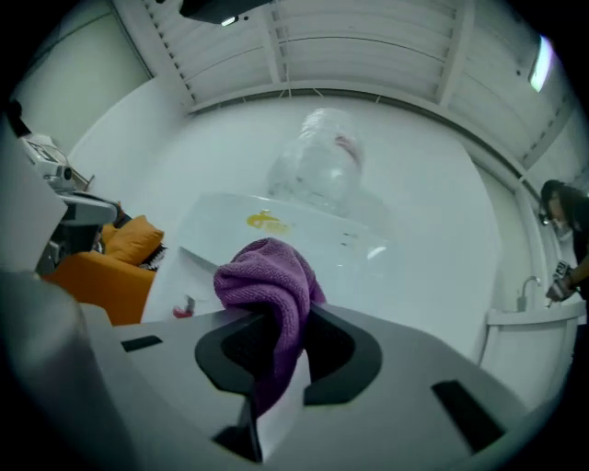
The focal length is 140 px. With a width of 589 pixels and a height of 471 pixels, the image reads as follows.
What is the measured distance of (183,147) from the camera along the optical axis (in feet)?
3.87

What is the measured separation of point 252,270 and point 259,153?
0.99 metres

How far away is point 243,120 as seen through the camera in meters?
1.19

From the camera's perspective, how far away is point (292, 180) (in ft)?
0.94

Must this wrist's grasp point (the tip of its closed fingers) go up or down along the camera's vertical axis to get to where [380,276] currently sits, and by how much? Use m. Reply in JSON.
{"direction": "down", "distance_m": 0.105}

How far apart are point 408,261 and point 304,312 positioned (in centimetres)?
59.6

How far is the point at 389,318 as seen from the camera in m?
0.40

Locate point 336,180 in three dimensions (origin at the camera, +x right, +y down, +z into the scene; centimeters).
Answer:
(9.2, -12.2, 29.8)

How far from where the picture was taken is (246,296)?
82mm

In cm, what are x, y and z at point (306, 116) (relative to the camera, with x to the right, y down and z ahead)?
(9.1, -108.2, 104.8)

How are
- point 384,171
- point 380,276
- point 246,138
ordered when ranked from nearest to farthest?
point 380,276
point 384,171
point 246,138

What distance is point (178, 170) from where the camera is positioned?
0.96 m

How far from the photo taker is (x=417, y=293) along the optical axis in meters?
0.42

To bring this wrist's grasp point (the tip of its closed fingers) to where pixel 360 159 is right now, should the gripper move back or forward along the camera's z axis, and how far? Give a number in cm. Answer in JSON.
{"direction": "forward", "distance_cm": 23.7}

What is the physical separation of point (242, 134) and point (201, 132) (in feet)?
2.62

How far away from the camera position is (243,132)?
1.05m

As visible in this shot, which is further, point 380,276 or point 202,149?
point 202,149

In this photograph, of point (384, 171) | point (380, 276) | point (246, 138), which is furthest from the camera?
point (246, 138)

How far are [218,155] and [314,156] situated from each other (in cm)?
104.4

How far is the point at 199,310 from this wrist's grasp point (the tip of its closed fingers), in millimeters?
615

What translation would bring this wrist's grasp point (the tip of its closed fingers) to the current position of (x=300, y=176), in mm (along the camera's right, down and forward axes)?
(16, -176, 174)

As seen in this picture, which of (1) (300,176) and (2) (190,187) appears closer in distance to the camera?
(1) (300,176)

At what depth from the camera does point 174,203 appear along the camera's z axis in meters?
0.77

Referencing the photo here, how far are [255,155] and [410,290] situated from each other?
1134mm

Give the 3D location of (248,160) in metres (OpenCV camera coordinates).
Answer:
(-0.315, -0.494, 0.840)

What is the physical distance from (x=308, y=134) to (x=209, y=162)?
0.99m

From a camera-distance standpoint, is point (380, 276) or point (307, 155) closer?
point (307, 155)
